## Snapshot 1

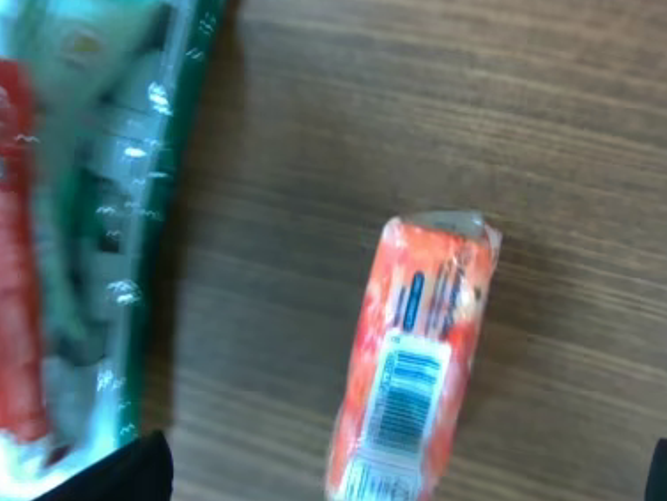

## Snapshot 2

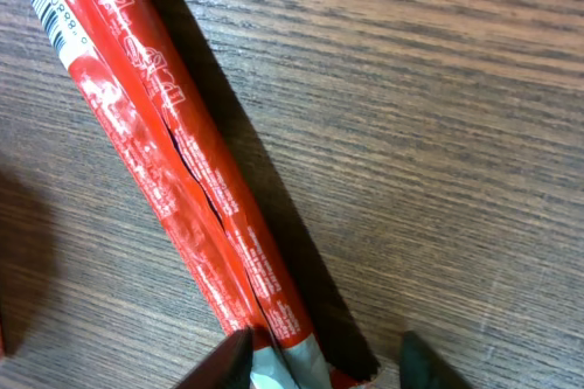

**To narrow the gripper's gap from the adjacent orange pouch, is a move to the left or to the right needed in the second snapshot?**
left

